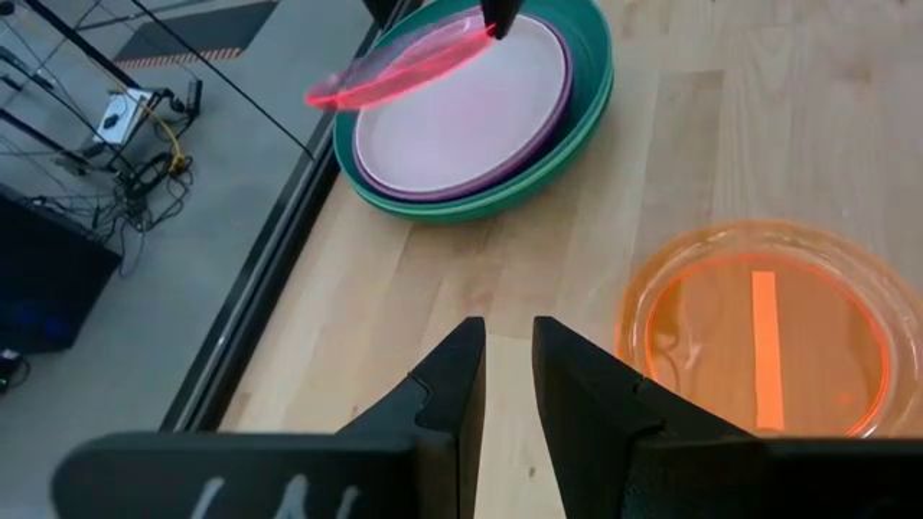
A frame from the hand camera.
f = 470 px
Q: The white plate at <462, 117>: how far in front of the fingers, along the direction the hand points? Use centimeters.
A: 32.0 cm from the fingertips.
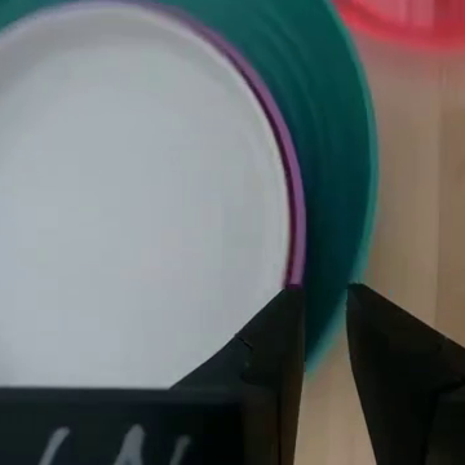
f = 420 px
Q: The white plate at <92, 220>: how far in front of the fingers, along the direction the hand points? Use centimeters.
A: 8.8 cm from the fingertips.
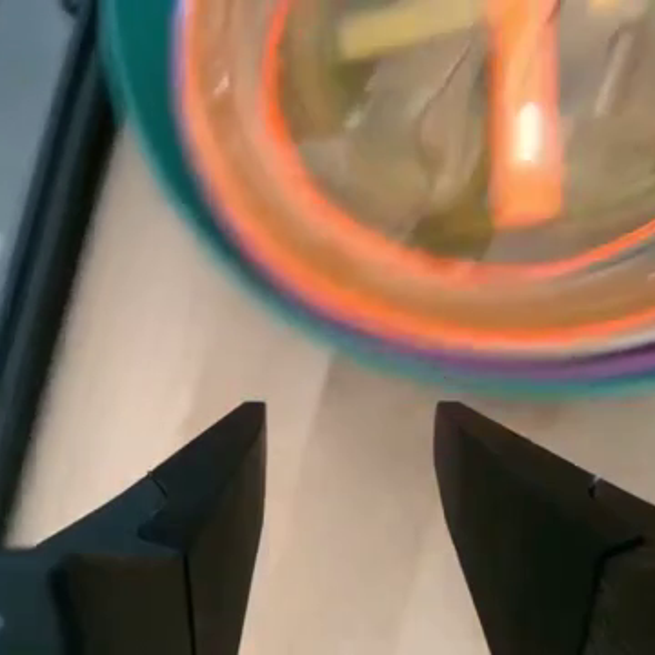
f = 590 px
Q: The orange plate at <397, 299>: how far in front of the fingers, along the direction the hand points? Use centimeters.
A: 4.9 cm from the fingertips.
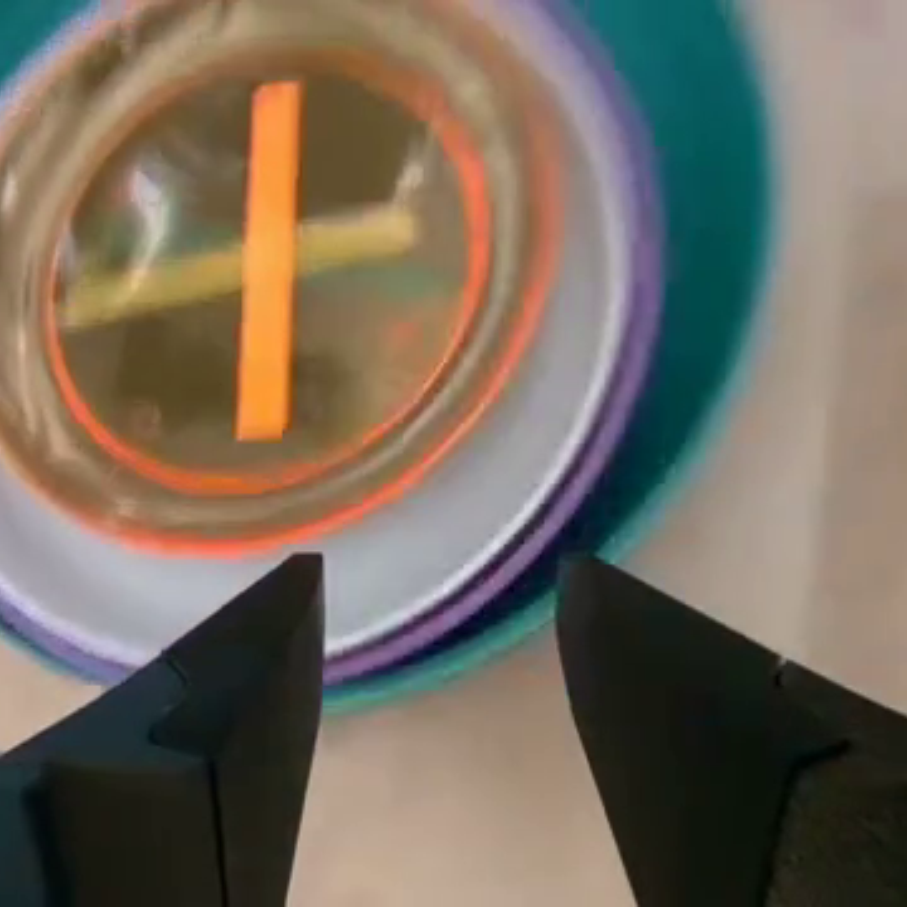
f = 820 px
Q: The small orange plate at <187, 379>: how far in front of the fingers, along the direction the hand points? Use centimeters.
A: 10.3 cm from the fingertips.
